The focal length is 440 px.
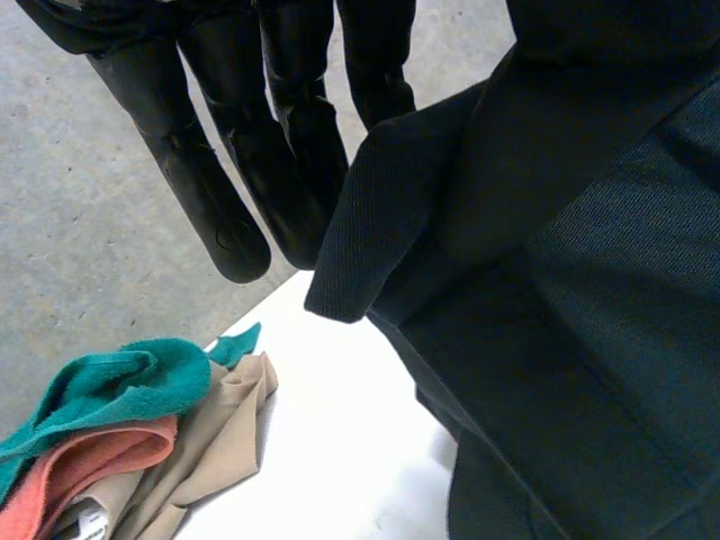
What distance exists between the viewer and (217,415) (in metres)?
0.38

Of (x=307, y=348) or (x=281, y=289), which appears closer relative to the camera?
(x=307, y=348)

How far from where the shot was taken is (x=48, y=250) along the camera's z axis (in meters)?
0.59

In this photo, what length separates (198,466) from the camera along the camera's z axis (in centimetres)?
35.1

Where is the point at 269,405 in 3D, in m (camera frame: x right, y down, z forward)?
(-0.088, 0.126, 0.421)

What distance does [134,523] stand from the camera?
324 mm

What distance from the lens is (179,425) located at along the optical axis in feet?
1.20

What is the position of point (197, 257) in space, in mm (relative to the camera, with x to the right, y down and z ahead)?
(-256, -26, 689)

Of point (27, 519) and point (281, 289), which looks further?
point (281, 289)

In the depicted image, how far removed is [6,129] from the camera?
0.56 meters

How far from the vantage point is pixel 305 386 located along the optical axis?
417 mm

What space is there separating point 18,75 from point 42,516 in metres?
0.56

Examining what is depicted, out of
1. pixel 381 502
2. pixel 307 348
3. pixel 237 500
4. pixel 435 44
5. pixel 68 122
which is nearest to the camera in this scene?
pixel 381 502

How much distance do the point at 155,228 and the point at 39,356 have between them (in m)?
0.23

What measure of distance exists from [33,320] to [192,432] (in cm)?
38.6

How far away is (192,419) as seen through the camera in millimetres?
369

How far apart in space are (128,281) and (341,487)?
1.636 feet

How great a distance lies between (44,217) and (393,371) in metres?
0.53

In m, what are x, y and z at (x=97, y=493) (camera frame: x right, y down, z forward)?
(-0.179, 0.149, 0.297)

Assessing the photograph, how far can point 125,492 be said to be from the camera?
0.31m

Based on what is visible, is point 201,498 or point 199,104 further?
point 199,104

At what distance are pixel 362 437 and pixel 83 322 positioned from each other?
0.50m

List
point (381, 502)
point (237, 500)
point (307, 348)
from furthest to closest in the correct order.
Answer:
point (307, 348) > point (237, 500) > point (381, 502)
